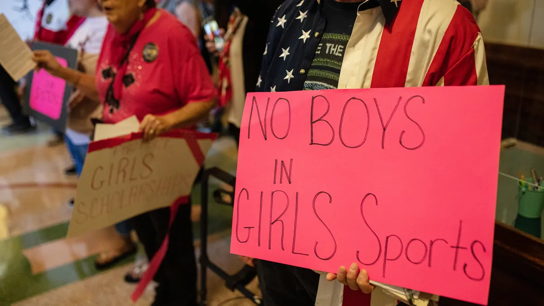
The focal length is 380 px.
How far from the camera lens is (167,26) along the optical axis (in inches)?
51.6

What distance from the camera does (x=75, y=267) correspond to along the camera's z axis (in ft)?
6.60

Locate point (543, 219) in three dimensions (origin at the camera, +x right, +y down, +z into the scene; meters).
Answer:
(0.82, 0.20, 1.16)

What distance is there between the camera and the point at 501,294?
114 centimetres

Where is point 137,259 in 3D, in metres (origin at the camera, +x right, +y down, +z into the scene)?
(-0.74, 0.58, 2.08)

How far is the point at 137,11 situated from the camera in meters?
1.29

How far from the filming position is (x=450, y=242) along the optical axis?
604 millimetres

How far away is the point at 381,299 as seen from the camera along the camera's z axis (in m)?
0.77

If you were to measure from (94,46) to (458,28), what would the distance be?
1.65 metres

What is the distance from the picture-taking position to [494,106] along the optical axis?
1.89 ft

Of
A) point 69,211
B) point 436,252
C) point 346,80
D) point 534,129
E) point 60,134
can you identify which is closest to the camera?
point 436,252

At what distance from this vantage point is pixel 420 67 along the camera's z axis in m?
0.71

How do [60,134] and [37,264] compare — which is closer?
[37,264]

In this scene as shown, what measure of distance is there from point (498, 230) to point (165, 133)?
3.58 ft

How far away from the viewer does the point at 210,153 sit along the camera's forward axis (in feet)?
10.8

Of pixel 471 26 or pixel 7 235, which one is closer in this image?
pixel 471 26

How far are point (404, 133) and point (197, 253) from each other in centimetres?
174

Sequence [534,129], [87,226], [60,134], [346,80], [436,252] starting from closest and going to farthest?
[436,252]
[346,80]
[87,226]
[534,129]
[60,134]

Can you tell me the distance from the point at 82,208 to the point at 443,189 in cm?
108

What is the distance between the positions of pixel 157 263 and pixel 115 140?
0.58 metres

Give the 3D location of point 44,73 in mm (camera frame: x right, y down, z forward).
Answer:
(-1080, -376, 1805)

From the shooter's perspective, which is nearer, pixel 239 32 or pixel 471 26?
pixel 471 26

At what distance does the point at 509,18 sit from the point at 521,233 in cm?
102
